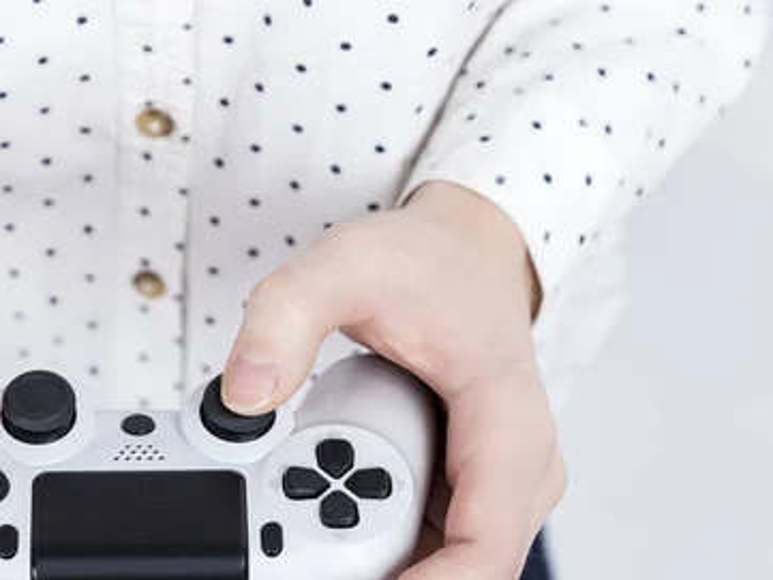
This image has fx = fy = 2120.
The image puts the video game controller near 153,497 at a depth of 58 centimeters.
